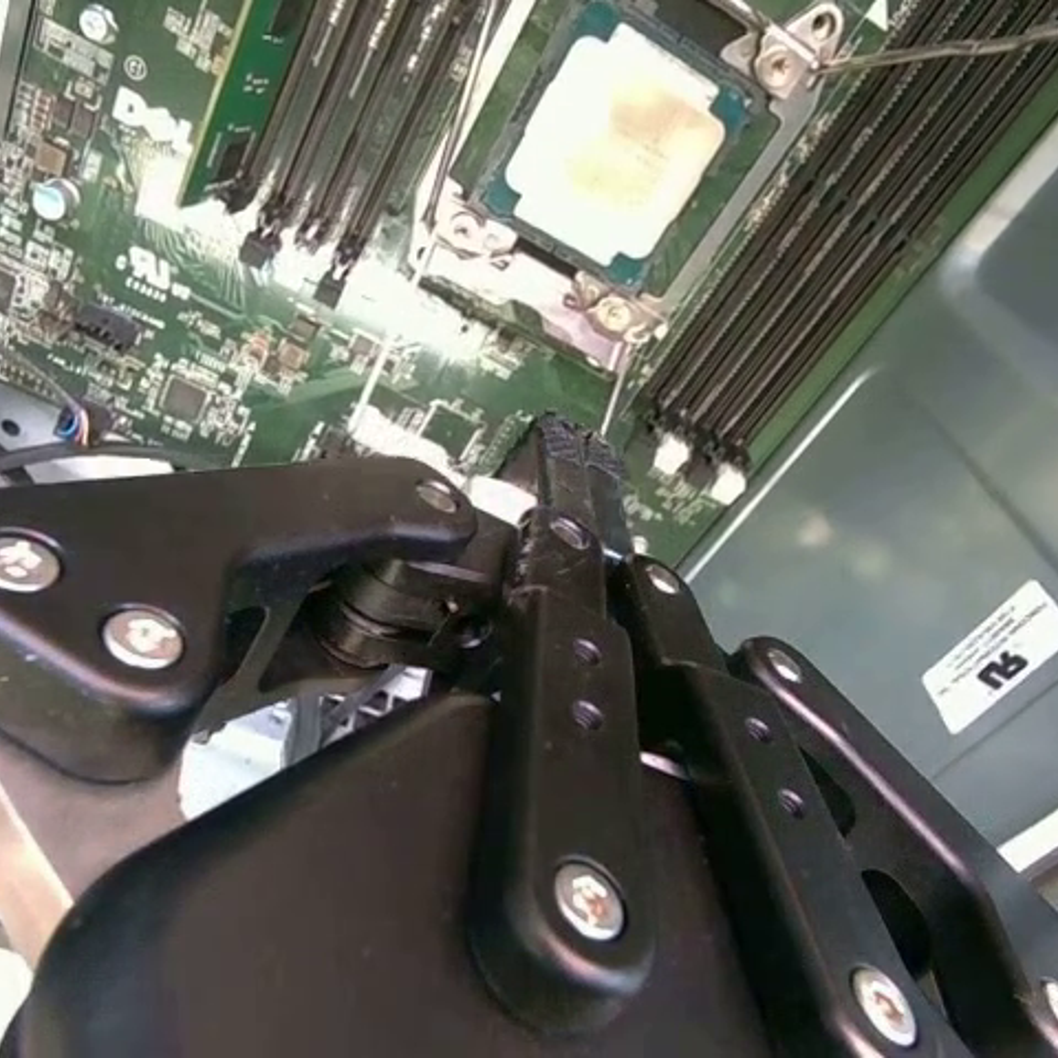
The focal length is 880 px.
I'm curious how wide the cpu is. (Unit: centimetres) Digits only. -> 4.3
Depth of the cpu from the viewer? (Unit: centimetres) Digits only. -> 21.0
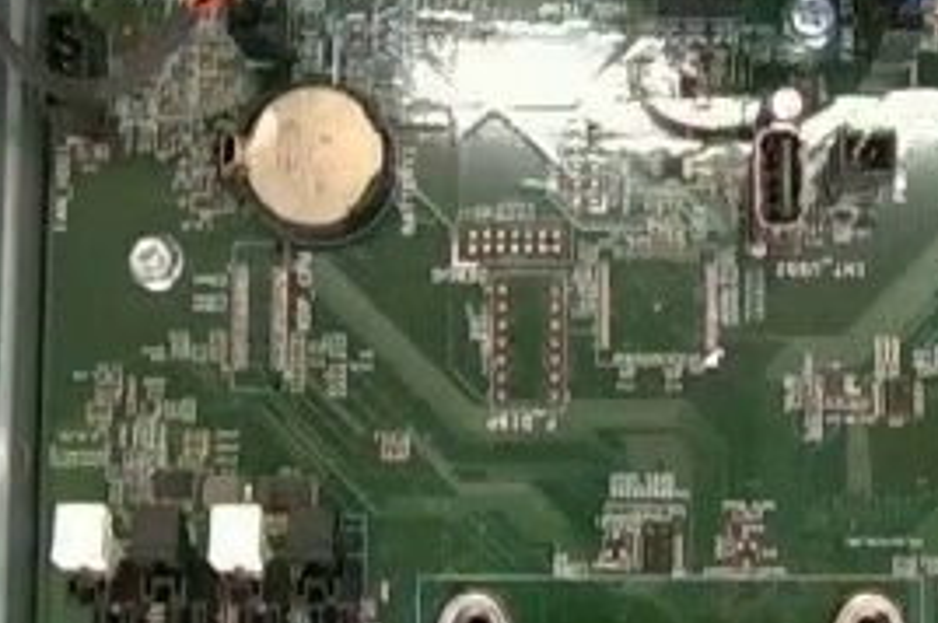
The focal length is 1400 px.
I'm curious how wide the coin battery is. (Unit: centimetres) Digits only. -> 2.3
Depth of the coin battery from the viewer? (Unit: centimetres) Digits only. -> 19.5
